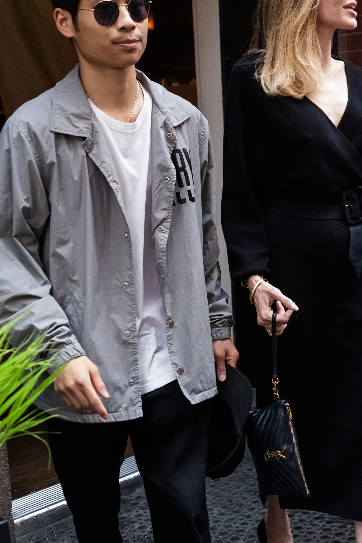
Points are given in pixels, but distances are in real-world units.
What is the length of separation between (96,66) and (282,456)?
112cm

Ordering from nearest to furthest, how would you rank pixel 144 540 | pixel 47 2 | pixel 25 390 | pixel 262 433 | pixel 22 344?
1. pixel 25 390
2. pixel 22 344
3. pixel 262 433
4. pixel 144 540
5. pixel 47 2

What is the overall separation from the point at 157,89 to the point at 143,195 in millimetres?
309

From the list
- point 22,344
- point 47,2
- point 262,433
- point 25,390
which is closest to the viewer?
point 25,390

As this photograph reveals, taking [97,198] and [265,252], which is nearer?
[97,198]

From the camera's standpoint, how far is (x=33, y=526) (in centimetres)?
324

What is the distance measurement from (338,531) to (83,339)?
60.2 inches

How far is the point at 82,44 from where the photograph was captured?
2.08m

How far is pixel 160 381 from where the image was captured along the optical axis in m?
2.12

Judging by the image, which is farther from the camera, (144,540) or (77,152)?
(144,540)

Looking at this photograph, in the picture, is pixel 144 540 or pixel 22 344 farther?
pixel 144 540

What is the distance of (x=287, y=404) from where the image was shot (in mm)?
2342

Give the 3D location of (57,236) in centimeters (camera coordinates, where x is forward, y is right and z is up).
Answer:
(203, -29, 8)

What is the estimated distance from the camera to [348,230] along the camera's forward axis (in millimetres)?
2398

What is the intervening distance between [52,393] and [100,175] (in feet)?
1.76

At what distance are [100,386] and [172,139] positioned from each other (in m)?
0.65

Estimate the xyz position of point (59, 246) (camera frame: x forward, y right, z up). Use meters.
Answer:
(2.04, -0.29, 0.06)

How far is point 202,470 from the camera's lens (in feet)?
7.06

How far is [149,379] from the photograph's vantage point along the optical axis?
6.91 feet

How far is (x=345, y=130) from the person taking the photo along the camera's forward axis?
2.39 m

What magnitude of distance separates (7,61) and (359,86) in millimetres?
3026

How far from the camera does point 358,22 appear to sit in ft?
11.7

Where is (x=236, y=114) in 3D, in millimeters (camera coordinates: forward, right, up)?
(2459, 157, 445)
